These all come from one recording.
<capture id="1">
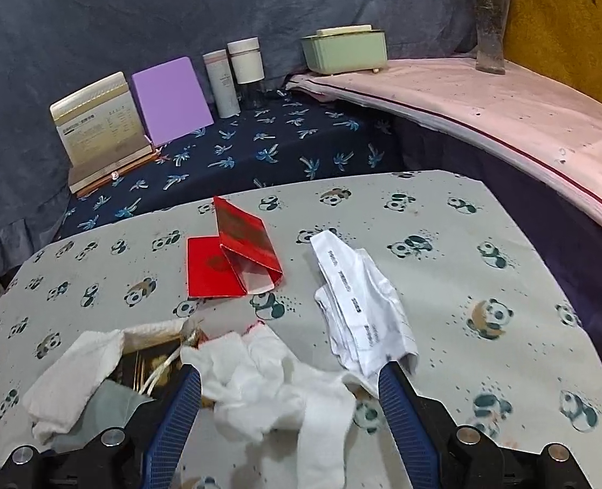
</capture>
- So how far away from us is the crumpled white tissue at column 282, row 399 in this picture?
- 14.2 cm
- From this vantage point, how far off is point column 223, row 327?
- 23.3 cm
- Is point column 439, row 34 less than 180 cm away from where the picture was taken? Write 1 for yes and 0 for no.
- 1
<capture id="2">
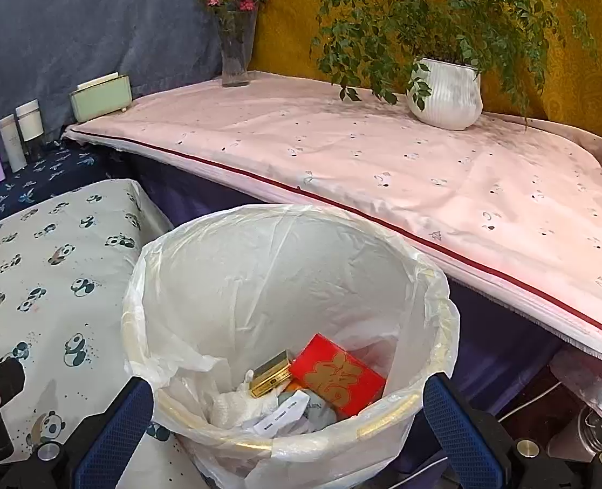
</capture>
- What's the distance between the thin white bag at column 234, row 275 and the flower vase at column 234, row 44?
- 97.4 cm
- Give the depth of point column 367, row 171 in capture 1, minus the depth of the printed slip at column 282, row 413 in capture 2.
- 41.4 cm
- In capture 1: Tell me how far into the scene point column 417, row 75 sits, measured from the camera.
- 69.8 cm
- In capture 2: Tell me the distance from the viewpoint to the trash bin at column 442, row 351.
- 19.1 cm
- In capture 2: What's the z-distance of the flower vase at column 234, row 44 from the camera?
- 98.4 cm
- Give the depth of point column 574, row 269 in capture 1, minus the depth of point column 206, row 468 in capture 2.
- 25.6 cm
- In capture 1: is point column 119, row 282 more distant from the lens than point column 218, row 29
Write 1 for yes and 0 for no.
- 0
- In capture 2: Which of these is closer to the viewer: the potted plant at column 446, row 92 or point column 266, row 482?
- point column 266, row 482
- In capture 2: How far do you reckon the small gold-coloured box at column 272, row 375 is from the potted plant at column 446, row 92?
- 55.9 cm
